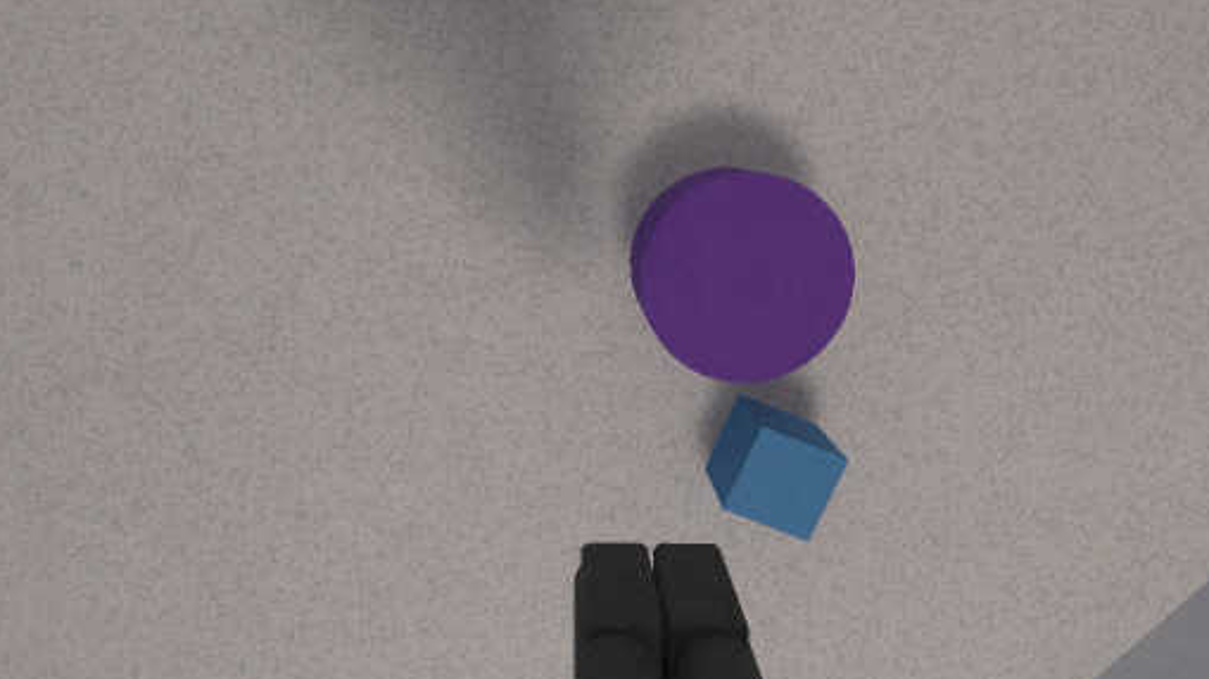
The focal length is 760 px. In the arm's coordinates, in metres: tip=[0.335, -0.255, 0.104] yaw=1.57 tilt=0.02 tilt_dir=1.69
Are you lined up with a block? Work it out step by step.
Block: pixel (775, 468)
Going straight down, the gripper lands at: (604, 395)
Error right in the image ≈ 0.041 m
Error up in the image ≈ -0.011 m
Image right, in the arm's axes = (cos(yaw), sin(yaw)) = (cos(1.57), sin(1.57)) = (0.001, 1.000)
Image up, in the arm's axes = (-sin(yaw), cos(yaw)) = (-1.000, 0.001)
Move = error right · image right + error up · image up = 0.041 · (0.001, 1.000) + (-0.011) · (-1.000, 0.001) = (0.011, 0.041) m
Target = tip + move = (0.335, -0.255) + (0.011, 0.041) = (0.346, -0.214) m
Distance to move = √(0.011² + 0.041²) = 0.042 m
Lined up (within 0.02 m)? 0.042 ≥ 0.02, so no
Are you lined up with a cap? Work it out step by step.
Cap: pixel (742, 274)
Going straight down, the gripper lands at: (604, 395)
Error right in the image ≈ 0.030 m
Error up in the image ≈ 0.039 m
Image right, in the arm's axes = (cos(yaw), sin(yaw)) = (cos(1.57), sin(1.57)) = (0.001, 1.000)
Image up, in the arm's axes = (-sin(yaw), cos(yaw)) = (-1.000, 0.001)
Move = error right · image right + error up · image up = 0.030 · (0.001, 1.000) + 0.039 · (-1.000, 0.001) = (-0.039, 0.030) m
Target = tip + move = (0.335, -0.255) + (-0.039, 0.030) = (0.296, -0.225) m
Distance to move = √((-0.039)² + 0.030²) = 0.049 m
Lined up (within 0.02 m)? 0.049 ≥ 0.02, so no
